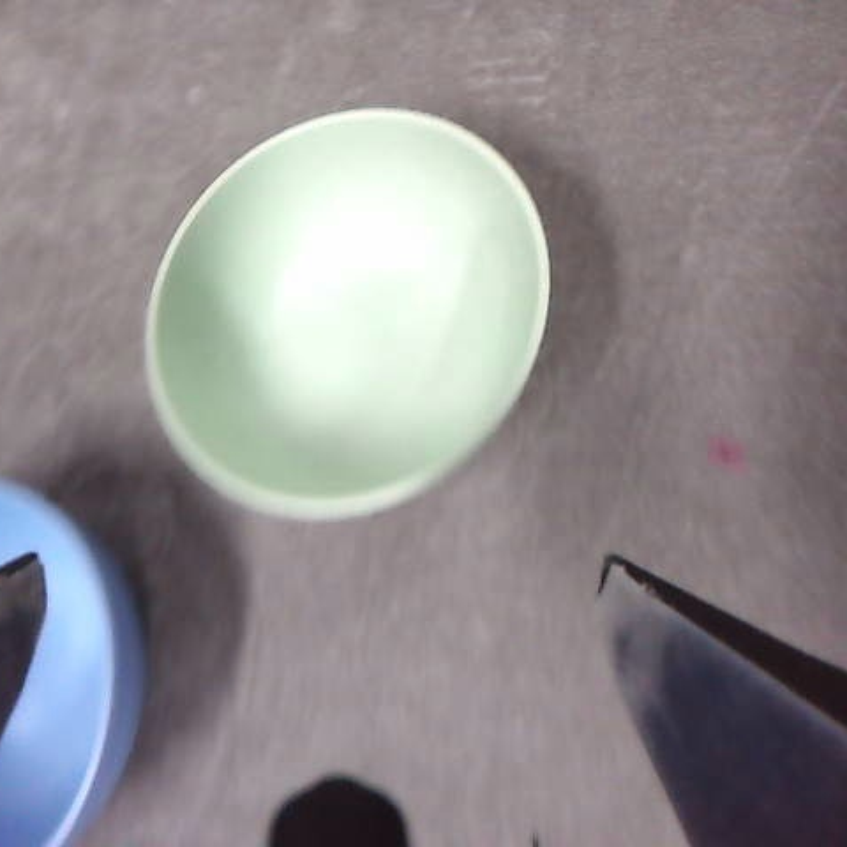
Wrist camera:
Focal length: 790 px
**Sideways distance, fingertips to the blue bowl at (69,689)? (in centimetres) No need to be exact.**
10 centimetres left

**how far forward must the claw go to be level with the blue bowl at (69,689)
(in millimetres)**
138 millimetres

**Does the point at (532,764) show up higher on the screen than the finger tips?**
no

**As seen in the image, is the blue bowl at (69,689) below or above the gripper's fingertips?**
below

